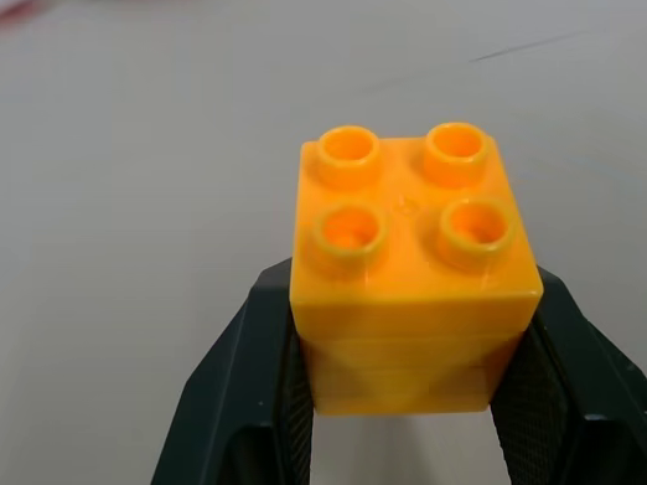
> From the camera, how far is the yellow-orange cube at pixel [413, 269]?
Its depth is about 6.5 cm.
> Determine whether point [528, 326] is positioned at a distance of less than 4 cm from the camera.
no
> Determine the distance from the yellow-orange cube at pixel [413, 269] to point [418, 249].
Roughly 0.3 cm in a straight line.
